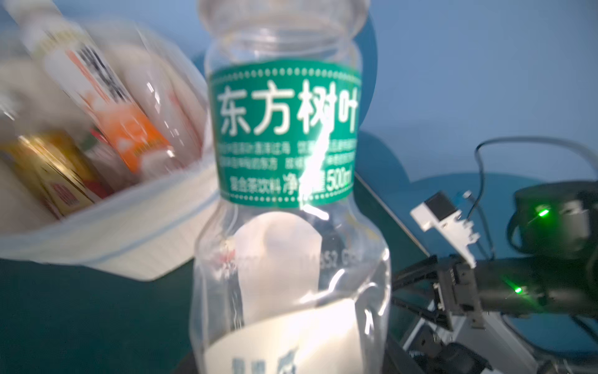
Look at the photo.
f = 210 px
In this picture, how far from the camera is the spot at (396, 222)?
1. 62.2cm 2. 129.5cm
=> 1. 62.2cm
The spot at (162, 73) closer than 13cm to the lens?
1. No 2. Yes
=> 1. No
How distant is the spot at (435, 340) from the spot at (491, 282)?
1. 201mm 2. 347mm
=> 2. 347mm
